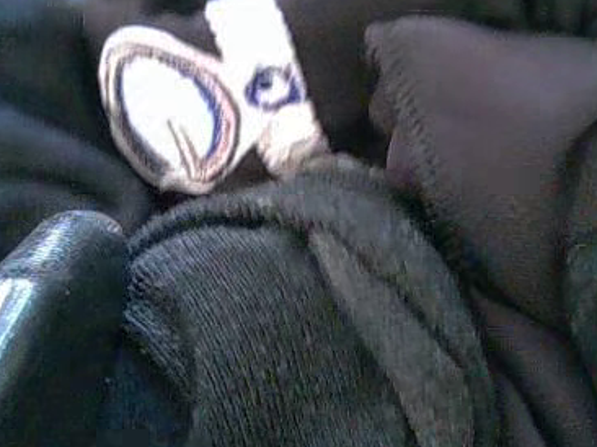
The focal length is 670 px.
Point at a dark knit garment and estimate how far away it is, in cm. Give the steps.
Location: (302, 325)
Edge pixels: (141, 372), (488, 378)
Size in pixels = √((488 − 141)² + (378 − 372)²) = 347 px
Actual size ≈ 4.6 cm
Distance from the camera = focal length × actual size / size in pixels = 670 × 4.6 / 347 = 8.9 cm
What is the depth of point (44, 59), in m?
0.155
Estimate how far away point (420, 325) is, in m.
0.088
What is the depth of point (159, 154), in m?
0.164
